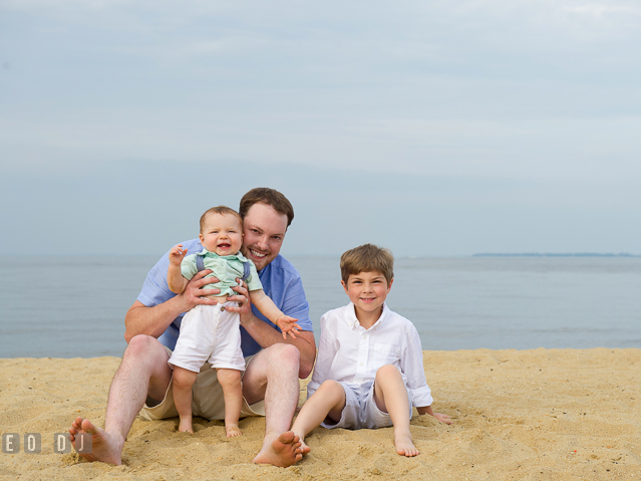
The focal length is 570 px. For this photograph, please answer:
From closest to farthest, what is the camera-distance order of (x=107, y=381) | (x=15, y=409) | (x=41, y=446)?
(x=41, y=446), (x=15, y=409), (x=107, y=381)

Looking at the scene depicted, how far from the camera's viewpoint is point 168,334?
3.57 m

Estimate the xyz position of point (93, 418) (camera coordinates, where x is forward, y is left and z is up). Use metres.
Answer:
(4.12, 1.64, -1.28)

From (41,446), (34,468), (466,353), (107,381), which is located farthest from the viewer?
(466,353)

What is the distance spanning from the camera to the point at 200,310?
3.31 metres

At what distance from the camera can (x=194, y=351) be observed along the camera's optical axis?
10.7 ft

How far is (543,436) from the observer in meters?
3.36

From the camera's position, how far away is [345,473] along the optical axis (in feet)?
9.04

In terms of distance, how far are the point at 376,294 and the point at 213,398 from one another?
1.25m

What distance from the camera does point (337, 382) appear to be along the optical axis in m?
3.37

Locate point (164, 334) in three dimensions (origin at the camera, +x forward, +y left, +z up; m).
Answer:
(3.59, 0.99, -0.60)

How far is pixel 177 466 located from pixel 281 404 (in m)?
0.62

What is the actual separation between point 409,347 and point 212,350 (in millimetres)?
1236

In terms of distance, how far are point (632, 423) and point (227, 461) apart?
2585 mm

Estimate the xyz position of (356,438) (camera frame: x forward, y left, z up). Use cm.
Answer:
(325, -21, -114)

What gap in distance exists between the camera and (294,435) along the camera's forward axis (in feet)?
9.04

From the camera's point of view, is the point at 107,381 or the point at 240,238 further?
the point at 107,381

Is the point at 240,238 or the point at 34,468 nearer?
the point at 34,468

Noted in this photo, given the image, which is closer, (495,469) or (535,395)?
(495,469)

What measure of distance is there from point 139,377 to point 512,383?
143 inches

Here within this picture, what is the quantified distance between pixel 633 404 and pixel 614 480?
6.39ft

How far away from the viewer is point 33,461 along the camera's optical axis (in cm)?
290

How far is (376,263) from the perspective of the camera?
11.6 feet
